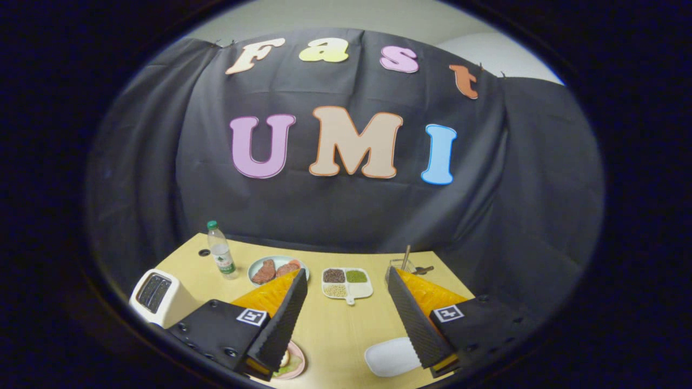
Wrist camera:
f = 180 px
**Question:** Judging from the image, how far is the light wood bench at x=335, y=329 from the spot at pixel x=236, y=132? Give it in centimetres.
**Answer:** 93.1 cm

**Question:** Judging from the image, how far is the spot at pixel x=379, y=73 from the spot at pixel x=371, y=111? Give it in centimetres.
**Answer:** 24.9 cm

**Question:** Judging from the image, how far is the spot at pixel x=243, y=283 from the spot at pixel x=221, y=173? Give it in centimetres.
**Answer:** 58.3 cm

